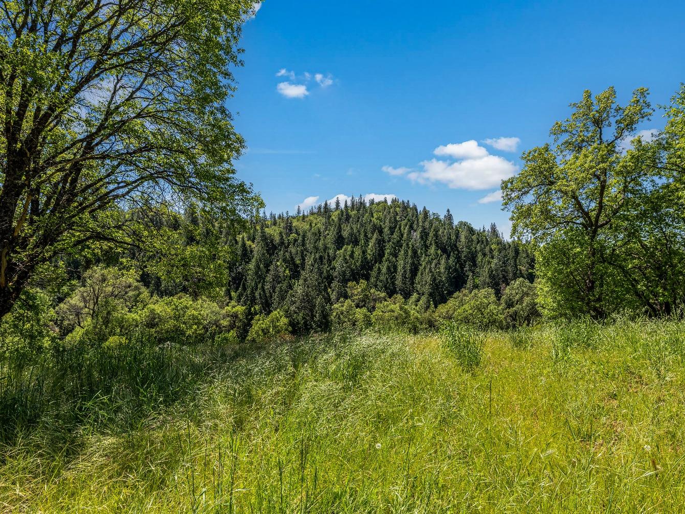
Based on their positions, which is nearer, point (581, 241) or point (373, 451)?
point (373, 451)

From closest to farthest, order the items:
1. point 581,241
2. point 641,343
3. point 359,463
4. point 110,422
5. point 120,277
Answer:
point 359,463, point 110,422, point 641,343, point 581,241, point 120,277

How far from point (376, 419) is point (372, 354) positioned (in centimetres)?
237

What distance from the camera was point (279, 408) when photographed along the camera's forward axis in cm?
413

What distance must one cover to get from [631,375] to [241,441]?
630 centimetres

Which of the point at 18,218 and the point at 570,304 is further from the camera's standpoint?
the point at 570,304

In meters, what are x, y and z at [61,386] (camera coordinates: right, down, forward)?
(-4.34, 2.01, 4.76)

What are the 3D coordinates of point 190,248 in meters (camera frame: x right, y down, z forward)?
(-4.97, -0.28, 9.87)

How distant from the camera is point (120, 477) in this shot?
2857mm

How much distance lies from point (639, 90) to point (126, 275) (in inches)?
996

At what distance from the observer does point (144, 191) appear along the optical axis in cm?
935

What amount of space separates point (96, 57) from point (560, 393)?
12171 mm

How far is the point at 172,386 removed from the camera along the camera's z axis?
487 cm

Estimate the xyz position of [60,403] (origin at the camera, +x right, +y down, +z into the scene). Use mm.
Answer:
(-3859, 2027, 4218)

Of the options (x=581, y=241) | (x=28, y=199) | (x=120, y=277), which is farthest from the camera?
(x=120, y=277)

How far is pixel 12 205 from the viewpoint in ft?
23.7

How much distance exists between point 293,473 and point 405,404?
212 cm

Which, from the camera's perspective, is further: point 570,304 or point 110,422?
point 570,304

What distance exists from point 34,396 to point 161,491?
3.02 metres

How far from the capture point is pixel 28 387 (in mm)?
4463

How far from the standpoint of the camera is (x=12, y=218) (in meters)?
7.27

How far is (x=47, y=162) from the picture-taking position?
24.4 ft

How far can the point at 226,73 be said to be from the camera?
30.3 ft
